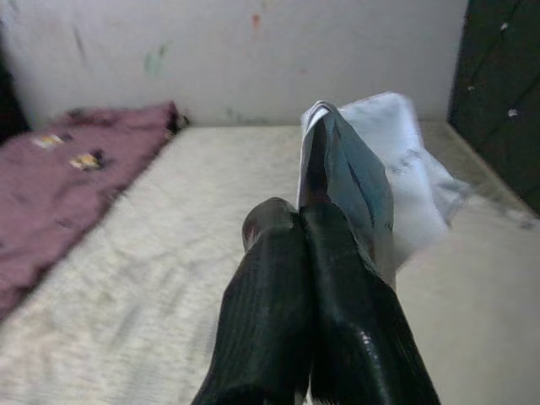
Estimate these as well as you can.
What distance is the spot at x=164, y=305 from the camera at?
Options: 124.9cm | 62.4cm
62.4cm
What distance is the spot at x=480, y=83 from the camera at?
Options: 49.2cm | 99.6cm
99.6cm
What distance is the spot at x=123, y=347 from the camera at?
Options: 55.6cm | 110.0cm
55.6cm
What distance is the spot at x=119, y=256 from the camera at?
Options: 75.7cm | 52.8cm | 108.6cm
75.7cm
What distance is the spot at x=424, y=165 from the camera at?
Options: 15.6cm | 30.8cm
15.6cm
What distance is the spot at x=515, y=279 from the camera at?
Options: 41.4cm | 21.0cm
41.4cm
